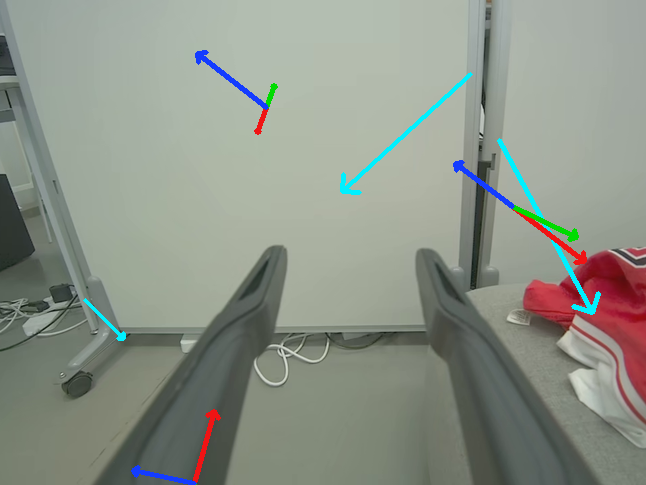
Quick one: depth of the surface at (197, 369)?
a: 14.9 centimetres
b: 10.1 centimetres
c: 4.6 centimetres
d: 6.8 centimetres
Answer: d
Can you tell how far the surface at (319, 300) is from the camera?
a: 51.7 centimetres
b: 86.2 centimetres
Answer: b
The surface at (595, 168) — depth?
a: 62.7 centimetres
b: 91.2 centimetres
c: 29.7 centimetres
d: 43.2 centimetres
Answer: a
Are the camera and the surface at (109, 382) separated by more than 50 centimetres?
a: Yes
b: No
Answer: a
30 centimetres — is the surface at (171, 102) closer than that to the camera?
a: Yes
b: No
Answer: b
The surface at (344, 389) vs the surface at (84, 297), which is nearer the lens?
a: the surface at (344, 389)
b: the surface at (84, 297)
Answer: a
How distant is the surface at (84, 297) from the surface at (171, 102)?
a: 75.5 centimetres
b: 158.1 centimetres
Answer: a
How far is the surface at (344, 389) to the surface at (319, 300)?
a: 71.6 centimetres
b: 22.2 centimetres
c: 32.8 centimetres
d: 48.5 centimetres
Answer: b
